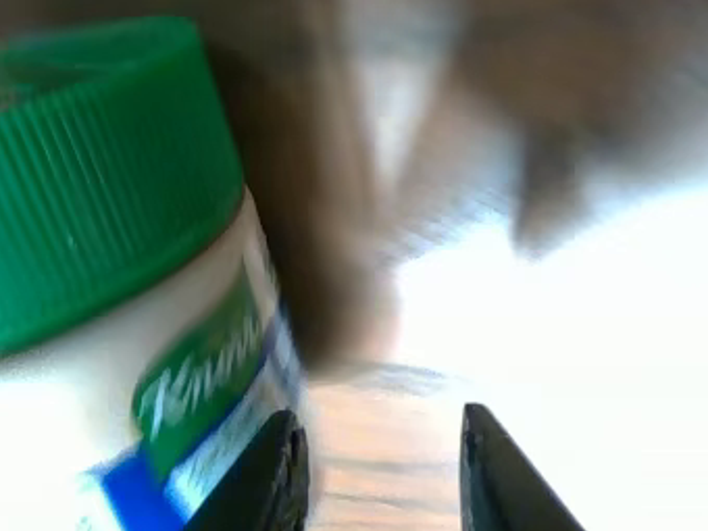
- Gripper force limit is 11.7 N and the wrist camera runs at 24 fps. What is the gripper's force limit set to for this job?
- 11.7 N
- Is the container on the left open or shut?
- Shut, lid on
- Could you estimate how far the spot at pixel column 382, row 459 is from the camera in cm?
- 14.9 centimeters
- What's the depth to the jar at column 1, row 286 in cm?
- 7.8 centimeters
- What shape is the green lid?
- It is a short, round cylinder with ridges around its side.
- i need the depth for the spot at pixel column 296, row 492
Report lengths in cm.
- 8.9 centimeters
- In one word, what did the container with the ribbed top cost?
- Unknown
